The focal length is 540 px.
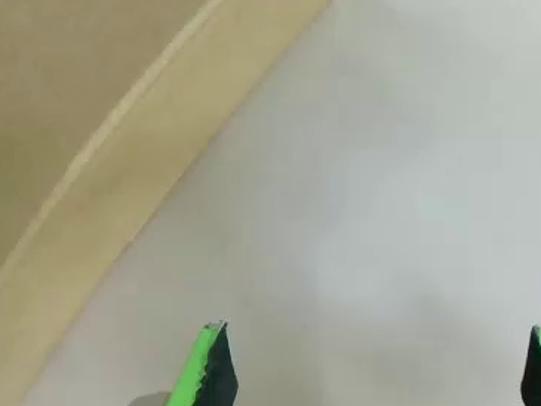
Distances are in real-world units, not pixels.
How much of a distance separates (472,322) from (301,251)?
9.0 centimetres

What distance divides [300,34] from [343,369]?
0.550 feet

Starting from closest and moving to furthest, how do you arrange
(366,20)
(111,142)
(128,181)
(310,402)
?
(111,142)
(128,181)
(310,402)
(366,20)

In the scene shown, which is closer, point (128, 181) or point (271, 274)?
point (128, 181)

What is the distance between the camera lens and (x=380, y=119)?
0.851 feet

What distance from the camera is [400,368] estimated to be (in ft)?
0.798

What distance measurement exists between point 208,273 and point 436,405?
0.416ft

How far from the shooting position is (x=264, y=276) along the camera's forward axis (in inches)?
9.91

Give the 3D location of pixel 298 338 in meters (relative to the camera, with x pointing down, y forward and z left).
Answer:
(0.064, 0.247, -0.012)

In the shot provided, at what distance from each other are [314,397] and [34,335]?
0.426ft

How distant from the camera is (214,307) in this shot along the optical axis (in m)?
0.251

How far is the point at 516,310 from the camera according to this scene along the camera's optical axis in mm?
244

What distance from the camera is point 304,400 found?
0.243 metres

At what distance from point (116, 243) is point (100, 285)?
0.107 ft

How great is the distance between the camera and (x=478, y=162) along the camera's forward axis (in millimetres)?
255

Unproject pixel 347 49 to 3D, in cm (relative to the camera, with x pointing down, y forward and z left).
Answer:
(-7.8, 26.5, -3.8)

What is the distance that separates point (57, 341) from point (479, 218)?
217mm

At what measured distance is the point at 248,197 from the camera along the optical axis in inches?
10.12

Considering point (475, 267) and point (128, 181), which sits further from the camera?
point (475, 267)

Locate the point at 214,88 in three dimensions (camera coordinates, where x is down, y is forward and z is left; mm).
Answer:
(-46, 214, 23)

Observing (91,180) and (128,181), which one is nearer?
(91,180)

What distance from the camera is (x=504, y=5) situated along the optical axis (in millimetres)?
266

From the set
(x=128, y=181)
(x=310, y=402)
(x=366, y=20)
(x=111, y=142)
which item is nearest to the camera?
(x=111, y=142)
